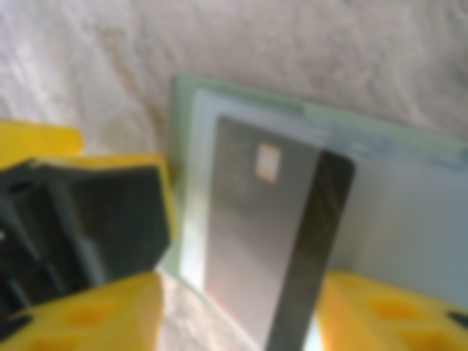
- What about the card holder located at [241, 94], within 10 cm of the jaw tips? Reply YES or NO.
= YES
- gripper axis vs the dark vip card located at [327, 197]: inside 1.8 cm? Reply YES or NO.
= NO
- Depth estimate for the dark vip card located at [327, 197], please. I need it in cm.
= 9.2
